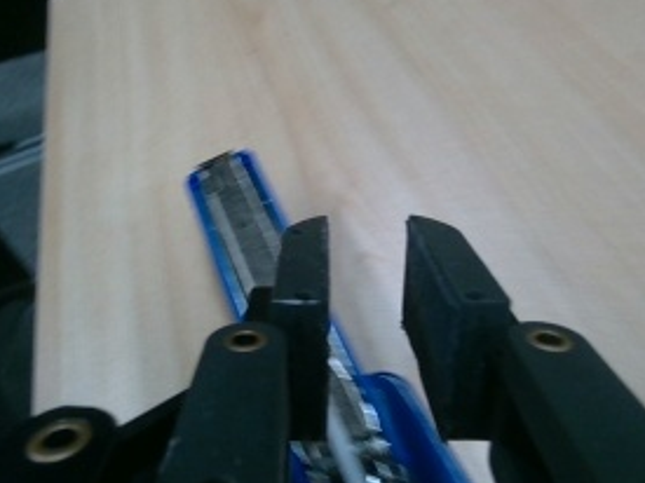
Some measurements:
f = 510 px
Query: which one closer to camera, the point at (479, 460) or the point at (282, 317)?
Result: The point at (282, 317)
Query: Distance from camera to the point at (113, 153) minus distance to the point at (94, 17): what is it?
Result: About -7.7 cm
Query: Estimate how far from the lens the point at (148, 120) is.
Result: About 25.4 cm
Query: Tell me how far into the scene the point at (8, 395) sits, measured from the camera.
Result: About 27.3 cm
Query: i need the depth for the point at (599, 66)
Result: About 21.8 cm
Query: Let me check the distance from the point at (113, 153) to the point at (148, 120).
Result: About 2.4 cm
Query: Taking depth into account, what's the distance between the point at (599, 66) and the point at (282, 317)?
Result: About 20.9 cm
